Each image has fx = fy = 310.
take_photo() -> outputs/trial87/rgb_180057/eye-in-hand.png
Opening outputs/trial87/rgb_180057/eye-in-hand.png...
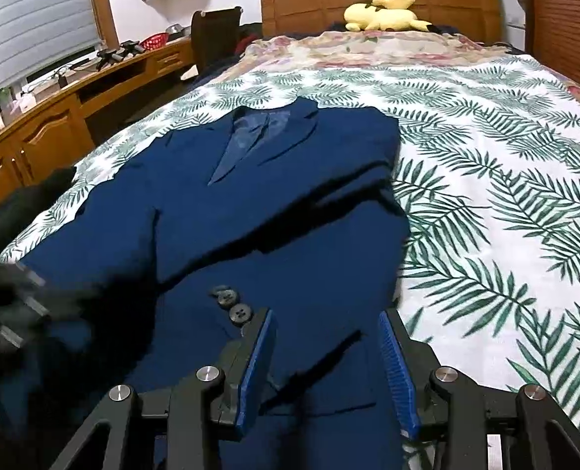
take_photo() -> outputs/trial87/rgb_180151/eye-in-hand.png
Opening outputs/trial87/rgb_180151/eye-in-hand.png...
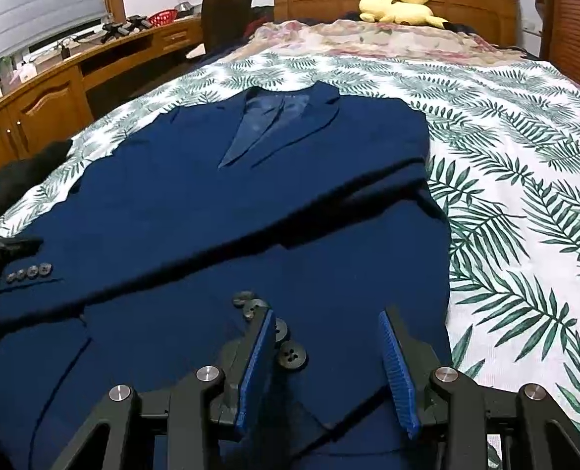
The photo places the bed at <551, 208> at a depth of 20 cm.
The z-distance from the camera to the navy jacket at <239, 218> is 20 cm.
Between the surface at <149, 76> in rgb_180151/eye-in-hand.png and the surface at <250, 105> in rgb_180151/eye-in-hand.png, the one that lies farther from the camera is the surface at <149, 76> in rgb_180151/eye-in-hand.png.
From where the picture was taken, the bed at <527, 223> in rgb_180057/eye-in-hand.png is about 20 cm away.
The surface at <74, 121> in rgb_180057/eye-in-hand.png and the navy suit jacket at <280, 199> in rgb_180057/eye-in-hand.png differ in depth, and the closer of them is the navy suit jacket at <280, 199> in rgb_180057/eye-in-hand.png.
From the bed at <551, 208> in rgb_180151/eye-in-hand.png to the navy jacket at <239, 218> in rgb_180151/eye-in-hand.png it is 27 cm.
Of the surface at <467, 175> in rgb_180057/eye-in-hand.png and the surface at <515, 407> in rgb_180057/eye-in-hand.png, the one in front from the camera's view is the surface at <515, 407> in rgb_180057/eye-in-hand.png.
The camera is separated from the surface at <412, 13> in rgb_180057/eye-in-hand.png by 126 cm.
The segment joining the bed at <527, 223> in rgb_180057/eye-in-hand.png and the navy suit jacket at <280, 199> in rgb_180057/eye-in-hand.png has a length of 21 cm.
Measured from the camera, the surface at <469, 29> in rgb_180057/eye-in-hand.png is 126 cm away.
